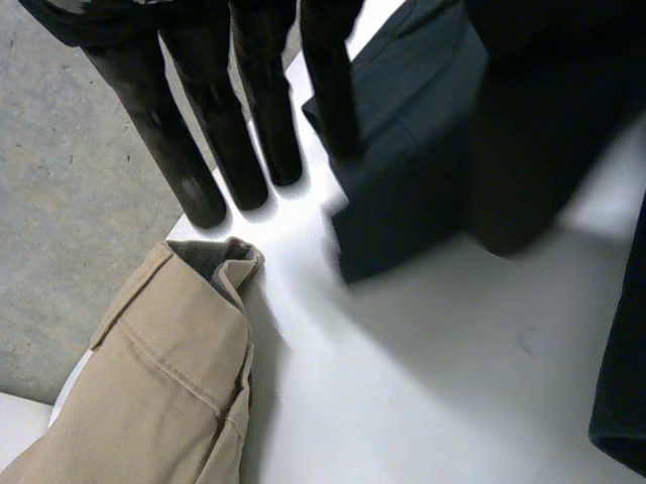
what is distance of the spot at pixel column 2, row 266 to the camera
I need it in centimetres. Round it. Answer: 50cm
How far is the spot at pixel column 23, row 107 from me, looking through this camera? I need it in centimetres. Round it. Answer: 46cm
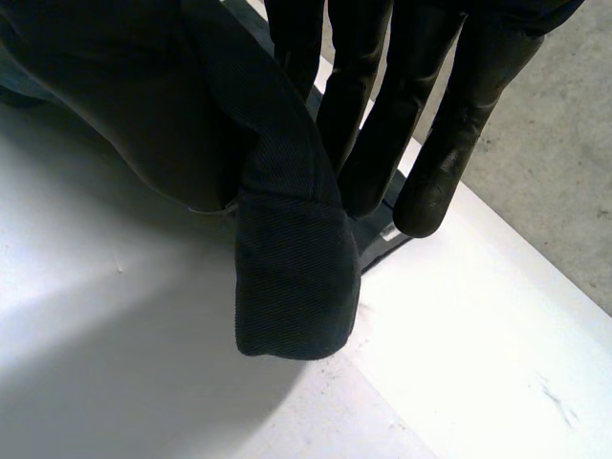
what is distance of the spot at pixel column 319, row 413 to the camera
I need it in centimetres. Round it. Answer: 18cm
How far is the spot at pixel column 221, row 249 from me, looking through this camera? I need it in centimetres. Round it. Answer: 22cm
